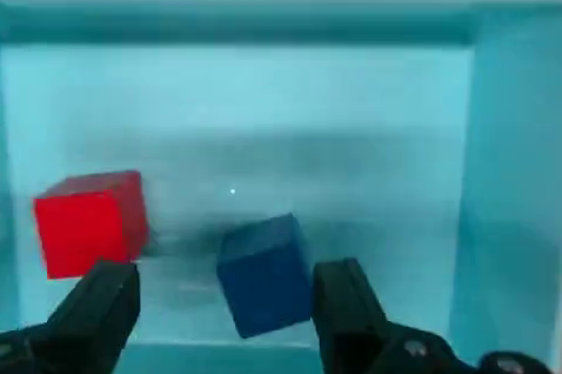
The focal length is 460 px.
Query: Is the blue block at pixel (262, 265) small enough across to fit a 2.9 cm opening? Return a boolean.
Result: false
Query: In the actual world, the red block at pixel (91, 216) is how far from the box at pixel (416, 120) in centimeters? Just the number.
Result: 20.4
